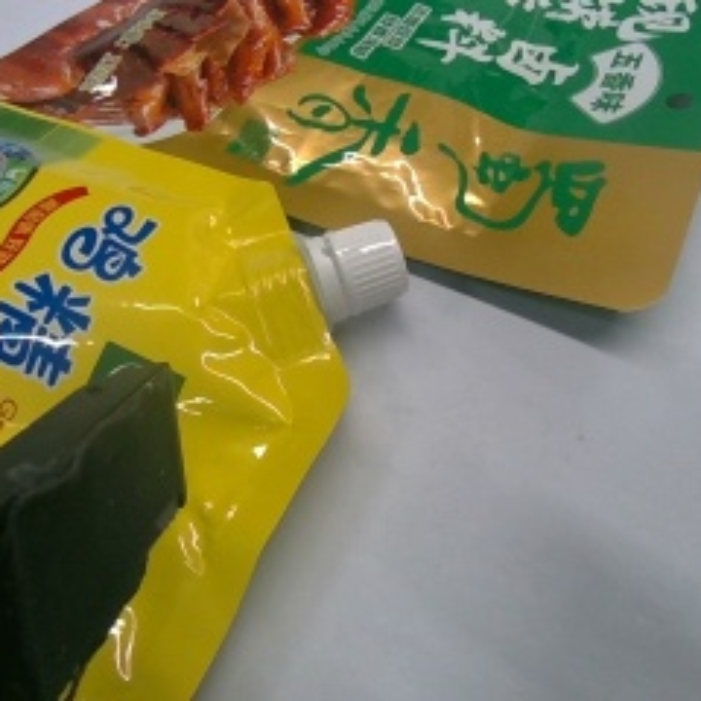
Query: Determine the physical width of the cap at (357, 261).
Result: 0.022 meters.
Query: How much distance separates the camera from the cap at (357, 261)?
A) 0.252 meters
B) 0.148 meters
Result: B
